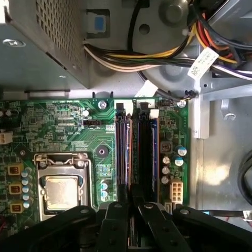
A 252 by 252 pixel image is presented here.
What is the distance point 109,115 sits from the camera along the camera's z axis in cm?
18.9

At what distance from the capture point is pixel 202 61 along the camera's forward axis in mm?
166

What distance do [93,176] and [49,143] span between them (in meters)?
0.051

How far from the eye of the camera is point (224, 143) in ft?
0.707

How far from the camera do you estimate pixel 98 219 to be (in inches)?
4.16

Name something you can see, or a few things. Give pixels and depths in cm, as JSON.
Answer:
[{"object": "processor socket", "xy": [61, 191], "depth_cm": 18.8}, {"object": "power supply box", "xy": [12, 48], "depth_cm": 6.4}, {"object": "motherboard", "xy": [63, 126], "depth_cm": 18.8}]

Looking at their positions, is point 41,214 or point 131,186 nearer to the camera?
point 131,186

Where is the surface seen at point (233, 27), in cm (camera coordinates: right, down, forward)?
(7.7, -7.1, 15.5)

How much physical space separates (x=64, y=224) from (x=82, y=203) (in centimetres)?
10.6

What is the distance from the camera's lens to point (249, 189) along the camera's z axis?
21.5 cm

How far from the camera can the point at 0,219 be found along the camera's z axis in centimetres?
19.1

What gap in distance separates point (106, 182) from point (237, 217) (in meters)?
0.138

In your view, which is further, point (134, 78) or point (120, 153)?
point (134, 78)

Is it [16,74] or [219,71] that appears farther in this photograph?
[219,71]

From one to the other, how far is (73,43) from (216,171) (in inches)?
7.21

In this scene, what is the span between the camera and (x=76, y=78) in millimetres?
134

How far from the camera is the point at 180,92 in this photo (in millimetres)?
200

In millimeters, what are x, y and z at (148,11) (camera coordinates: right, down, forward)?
(21, -106, 195)
